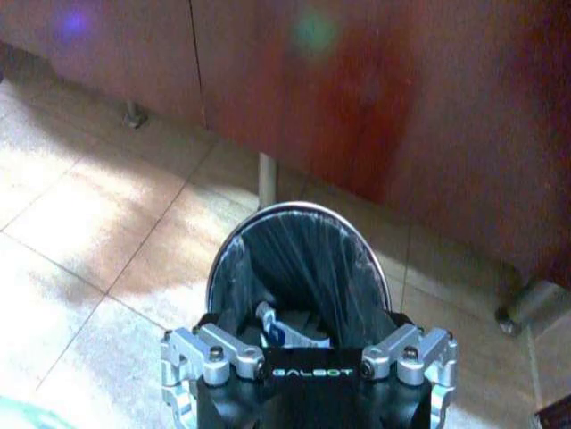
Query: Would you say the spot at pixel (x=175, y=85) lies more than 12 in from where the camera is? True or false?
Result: true
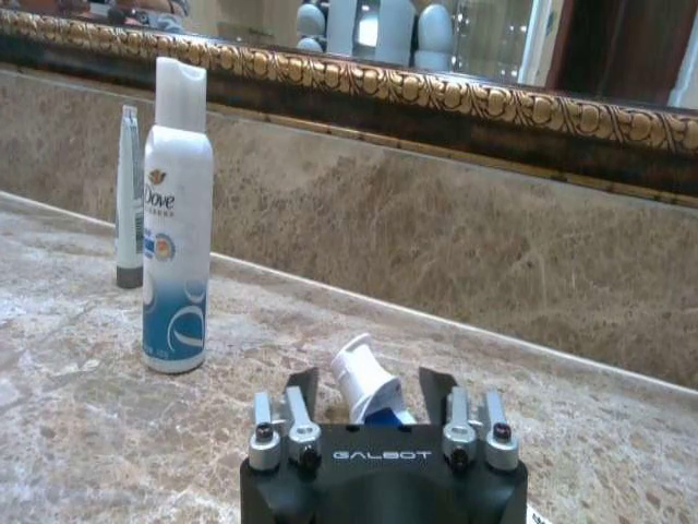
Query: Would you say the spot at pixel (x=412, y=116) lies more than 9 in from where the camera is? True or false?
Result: true
